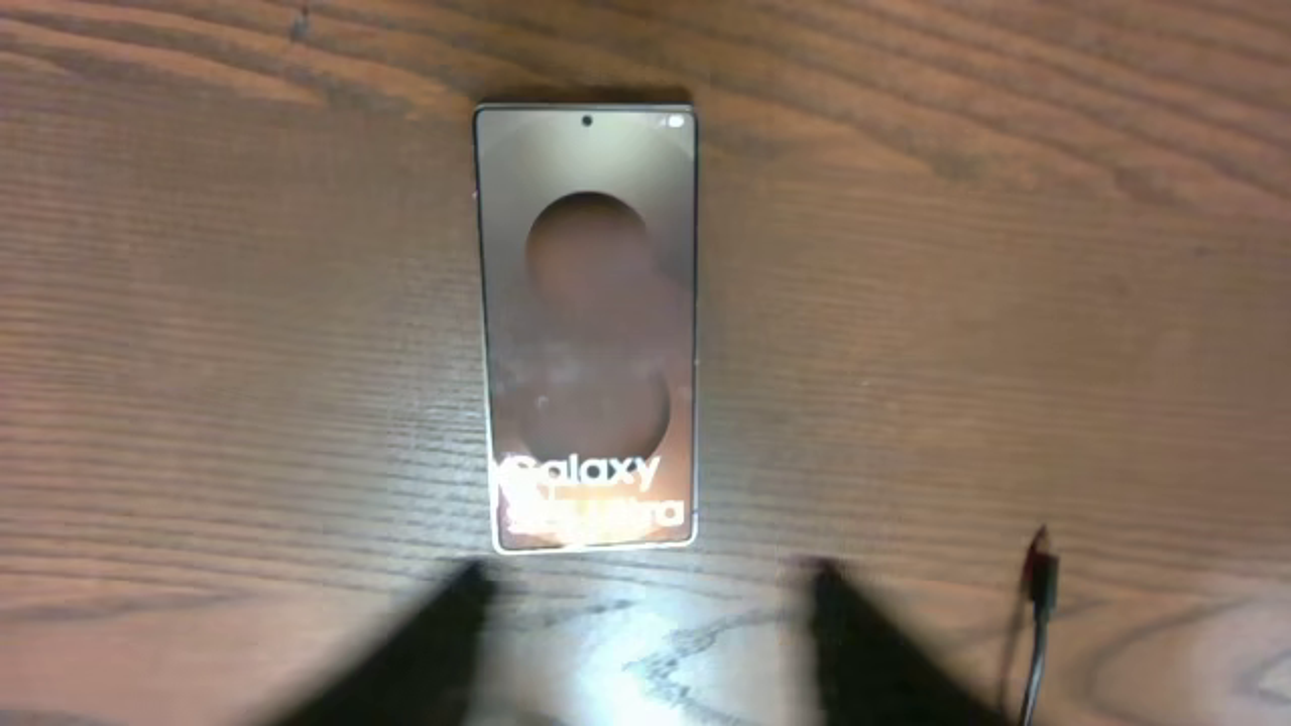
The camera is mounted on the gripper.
- To grasp the phone, what opening width is needed?
- The phone is roughly 0.079 m across.
- Can you tell how far the phone is from the camera?
- The z-distance from the camera to the phone is 0.233 m.
- What's the biggest dimension of the phone?
- The span of the phone along its longest direction is 0.165 m.
